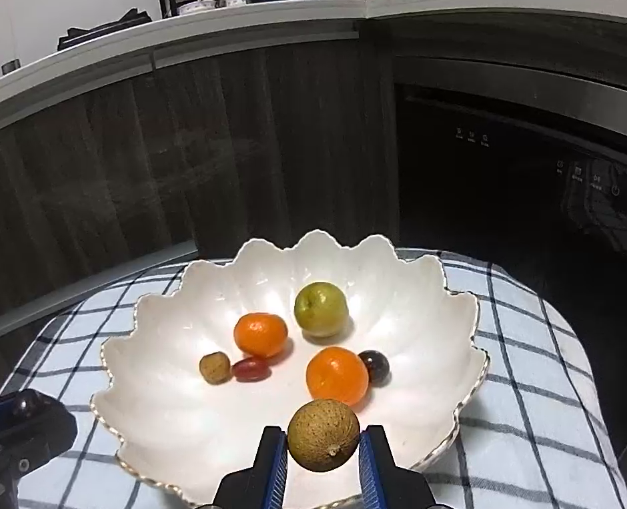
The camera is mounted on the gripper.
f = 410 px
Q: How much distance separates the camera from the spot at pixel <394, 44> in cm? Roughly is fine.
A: Roughly 66 cm
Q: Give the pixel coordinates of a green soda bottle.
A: I'd need a view that shows the green soda bottle, and this one doesn't.
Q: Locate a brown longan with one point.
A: <322, 434>
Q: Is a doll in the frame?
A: No
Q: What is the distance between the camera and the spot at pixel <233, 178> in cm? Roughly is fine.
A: Roughly 71 cm
